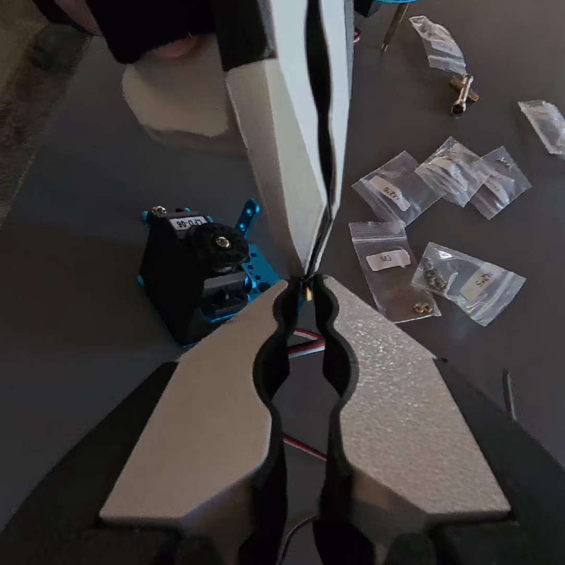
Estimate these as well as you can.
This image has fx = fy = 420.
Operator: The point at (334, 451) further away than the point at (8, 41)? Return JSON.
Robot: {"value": false}
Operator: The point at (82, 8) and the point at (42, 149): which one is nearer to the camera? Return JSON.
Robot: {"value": "point at (82, 8)"}
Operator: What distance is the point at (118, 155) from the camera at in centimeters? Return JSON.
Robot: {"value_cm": 23.7}
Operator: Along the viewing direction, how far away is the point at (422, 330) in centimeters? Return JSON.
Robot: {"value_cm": 22.6}
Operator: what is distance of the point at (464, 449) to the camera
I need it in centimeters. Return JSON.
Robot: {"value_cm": 7.0}
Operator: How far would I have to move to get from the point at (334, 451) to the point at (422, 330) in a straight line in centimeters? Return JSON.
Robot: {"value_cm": 17.0}
